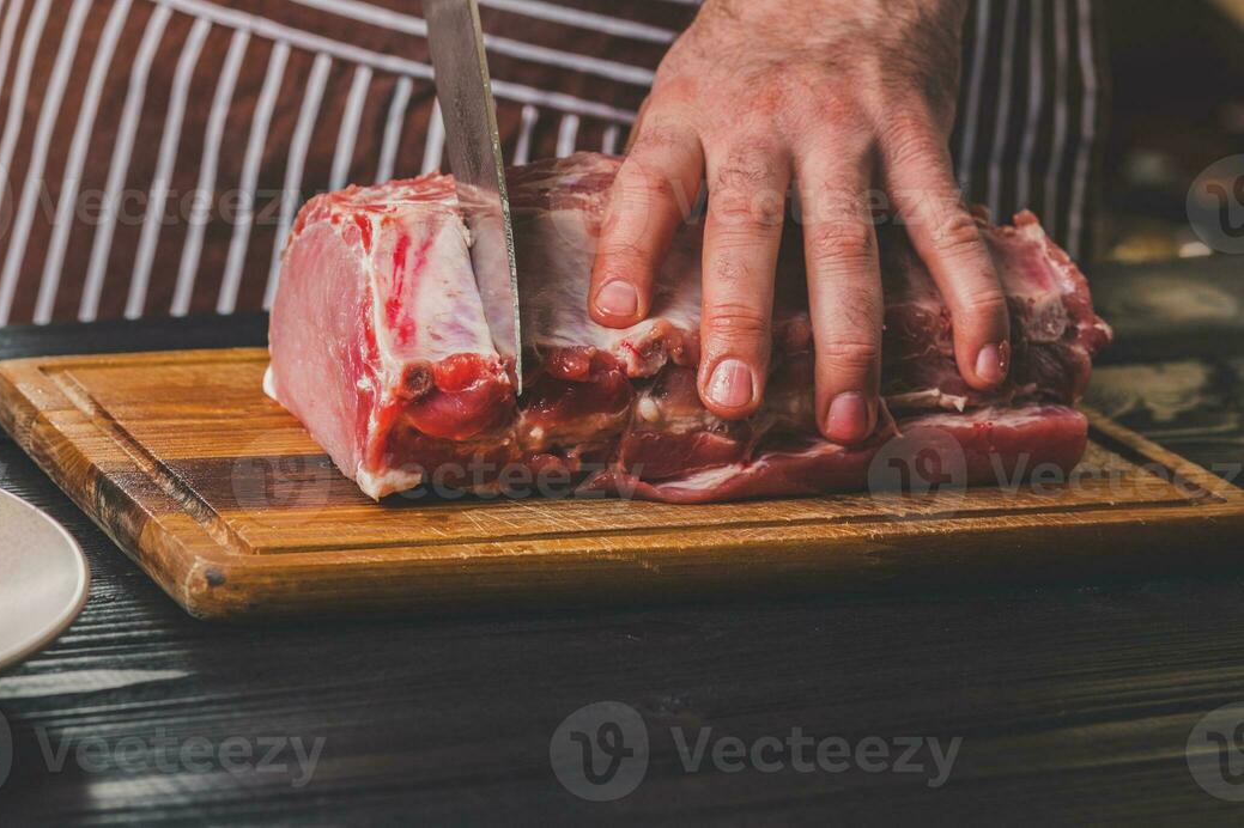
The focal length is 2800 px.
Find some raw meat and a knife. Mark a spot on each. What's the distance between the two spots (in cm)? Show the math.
Raw meat: at (639, 378), depth ≈ 105.9 cm
Knife: at (466, 97), depth ≈ 107.3 cm
Gap in the image plane ≈ 12.5 cm
Depth gap = 107.3 − 105.9 = 1.4 cm
Straight-line distance = √(gap in the image plane² + depth gap²) = √(12.5² + 1.4²) = 12.6 cm
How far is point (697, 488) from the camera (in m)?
1.049
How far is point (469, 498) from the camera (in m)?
1.040
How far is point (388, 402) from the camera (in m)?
1.021
